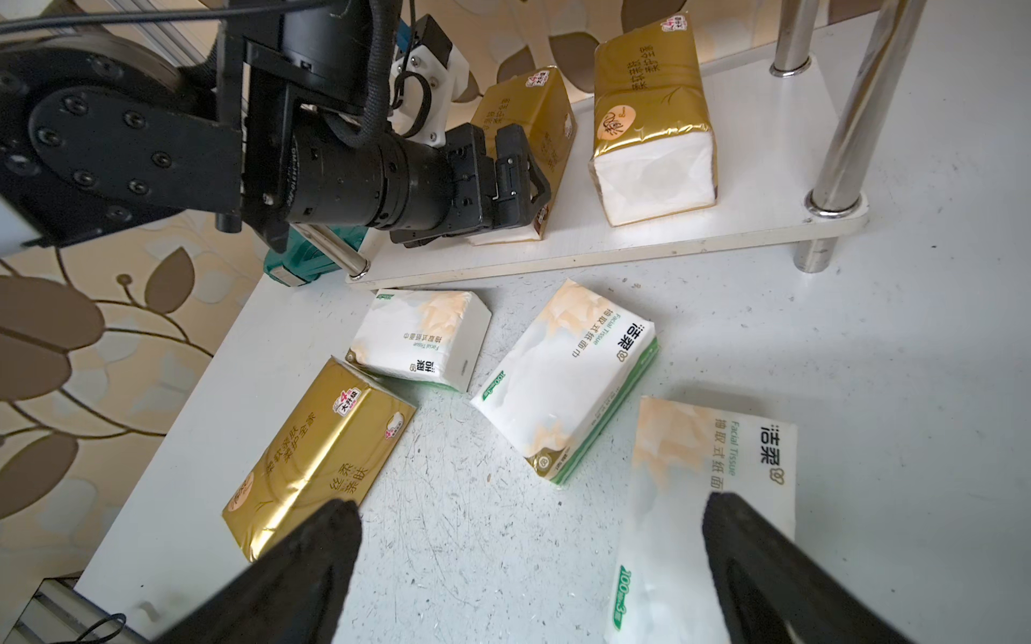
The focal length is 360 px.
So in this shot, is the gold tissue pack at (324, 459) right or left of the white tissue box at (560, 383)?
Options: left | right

left

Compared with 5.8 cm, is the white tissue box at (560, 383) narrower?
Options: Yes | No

No

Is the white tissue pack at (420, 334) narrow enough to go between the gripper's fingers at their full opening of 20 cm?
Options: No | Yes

Yes

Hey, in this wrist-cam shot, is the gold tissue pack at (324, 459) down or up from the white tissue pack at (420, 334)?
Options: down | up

down

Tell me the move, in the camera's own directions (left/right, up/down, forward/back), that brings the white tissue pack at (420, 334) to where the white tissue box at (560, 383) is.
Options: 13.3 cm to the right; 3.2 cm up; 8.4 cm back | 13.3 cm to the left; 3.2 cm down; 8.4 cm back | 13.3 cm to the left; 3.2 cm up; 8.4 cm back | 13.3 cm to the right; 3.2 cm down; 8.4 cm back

13.3 cm to the right; 3.2 cm down; 8.4 cm back

